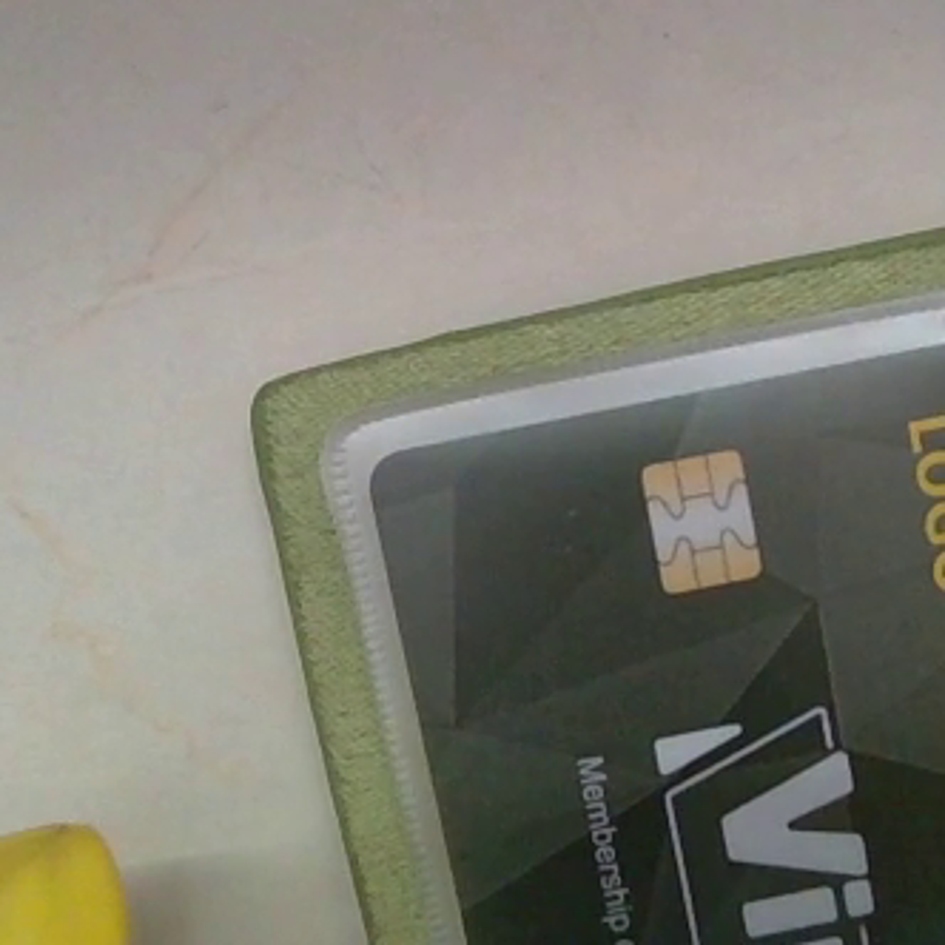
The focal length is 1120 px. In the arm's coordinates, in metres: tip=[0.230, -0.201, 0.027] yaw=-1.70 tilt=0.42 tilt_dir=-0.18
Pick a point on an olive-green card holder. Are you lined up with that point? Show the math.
Olive-green card holder: pixel (365, 738)
Spot straight below the gripper: (633, 851)
Error right in the image ≈ -0.023 m
Error up in the image ≈ 0.010 m
Image right, in the arm's axes = (cos(yaw), sin(yaw)) = (cos(-1.70), sin(-1.70)) = (-0.129, -0.992)
Image up, in the arm's axes = (-sin(yaw), cos(yaw)) = (0.992, -0.129)
Move = error right × image right + error up × image up = -0.023 × (-0.129, -0.992) + 0.010 × (0.992, -0.129) = (0.013, 0.022) m
New position = tip + move = (0.230, -0.201) + (0.013, 0.022) = (0.243, -0.179) m
Length of the move = √(0.013² + 0.022²) = 0.026 m
Lined up (within 0.02 m)? 0.026 ≥ 0.02, so no
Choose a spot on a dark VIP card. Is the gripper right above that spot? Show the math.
Dark VIP card: pixel (815, 781)
Spot straight below the gripper: (633, 851)
Error right in the image ≈ 0.017 m
Error up in the image ≈ 0.006 m
Image right, in the arm's axes = (cos(yaw), sin(yaw)) = (cos(-1.70), sin(-1.70)) = (-0.129, -0.992)
Image up, in the arm's axes = (-sin(yaw), cos(yaw)) = (0.992, -0.129)
Move = error right × image right + error up × image up = 0.017 × (-0.129, -0.992) + 0.006 × (0.992, -0.129) = (0.004, -0.018) m
New position = tip + move = (0.230, -0.201) + (0.004, -0.018) = (0.234, -0.219) m
Length of the move = √(0.004² + (-0.018)²) = 0.018 m
Lined up (within 0.02 m)? 0.018 < 0.02, so yes
